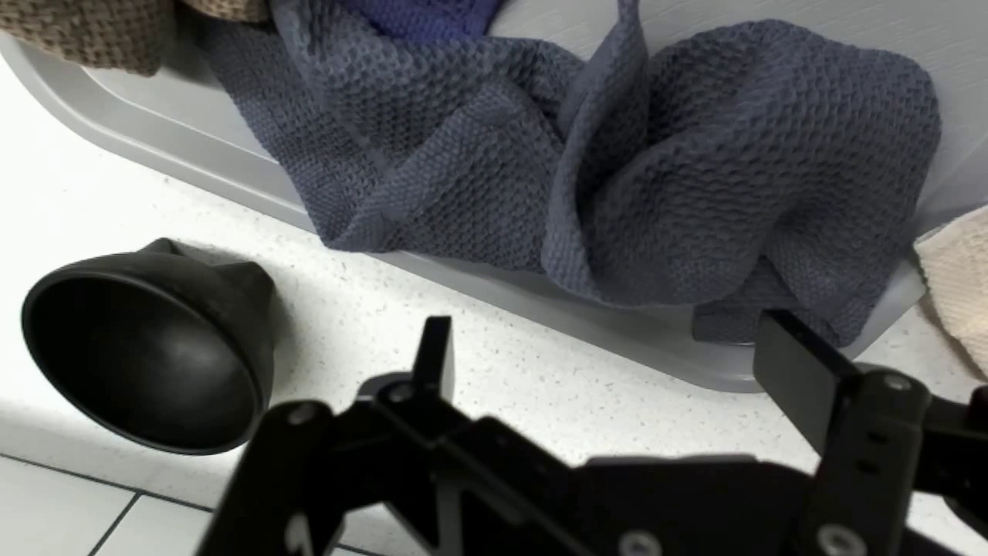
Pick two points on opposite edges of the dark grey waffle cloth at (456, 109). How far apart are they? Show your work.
Physical span: about 29.6 cm
Edge pixels: (204, 46), (911, 223)
Span in the image = sqrt((911 - 204)^2 + (223 - 46)^2) = 729 px
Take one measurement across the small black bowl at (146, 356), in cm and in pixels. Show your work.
Physical span: about 11.1 cm
Edge pixels: (124, 437), (175, 242)
Span in the image = sqrt((175 - 124)^2 + (437 - 242)^2) = 202 px
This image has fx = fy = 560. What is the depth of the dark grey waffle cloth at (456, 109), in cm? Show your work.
Distance = focal length * physical span / span in the image = 560 * 29.6 / 729 = 22.7 cm
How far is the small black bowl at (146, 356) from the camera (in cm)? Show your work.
Distance = focal length * physical span / span in the image = 560 * 11.1 / 202 = 30.8 cm
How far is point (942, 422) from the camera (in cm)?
10.7
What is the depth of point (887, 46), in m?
0.204
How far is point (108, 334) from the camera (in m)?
0.310
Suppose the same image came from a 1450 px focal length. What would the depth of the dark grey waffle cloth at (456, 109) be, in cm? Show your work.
Distance = focal length * physical span / span in the image = 1450 * 29.6 / 729 = 58.9 cm
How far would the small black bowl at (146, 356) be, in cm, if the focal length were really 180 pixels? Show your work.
Distance = focal length * physical span / span in the image = 180 * 11.1 / 202 = 9.9 cm
